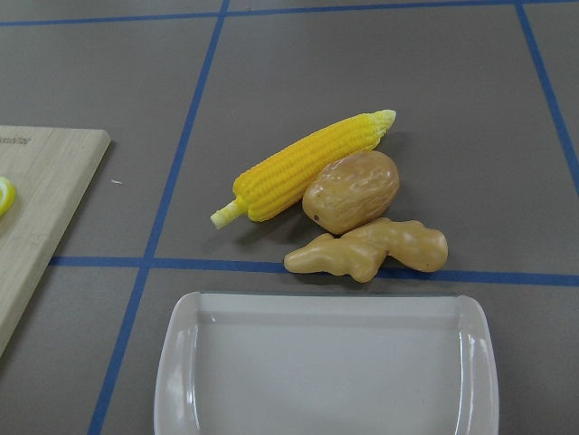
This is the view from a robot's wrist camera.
Prompt: Would you say pixel [26, 387] is behind pixel [17, 40], depth-wise, from the camera's view? Reply YES or NO.
Response: NO

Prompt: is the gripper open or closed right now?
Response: can't tell, since no part of the gripper is visible in the picture.

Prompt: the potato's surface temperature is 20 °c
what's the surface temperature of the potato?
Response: the potato's surface is at 20 °c.

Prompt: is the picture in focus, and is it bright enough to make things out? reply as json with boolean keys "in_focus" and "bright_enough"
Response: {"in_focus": true, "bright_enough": true}

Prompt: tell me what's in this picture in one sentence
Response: an ear of corn, a brown potato and a piece of ginger sit on a grey surface with blue lines, with a white tray in front and part of a wooden board on the left.

